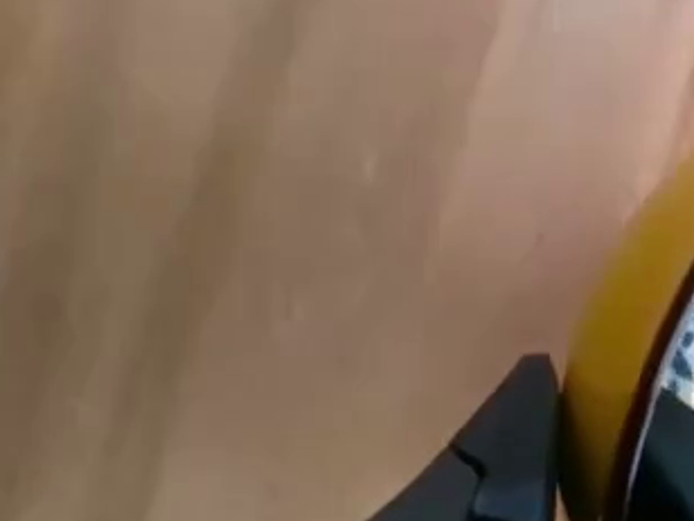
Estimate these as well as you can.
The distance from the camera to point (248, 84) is 0.133 m.
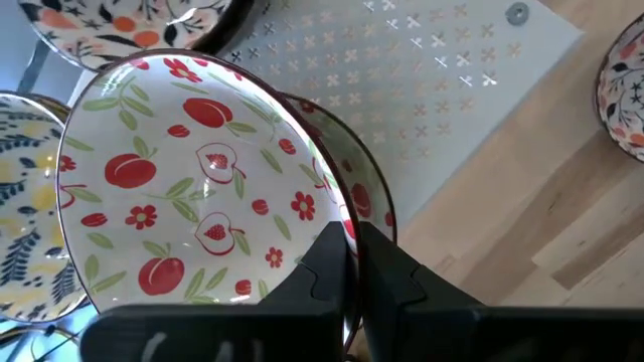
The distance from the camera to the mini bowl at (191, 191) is 0.151 m.
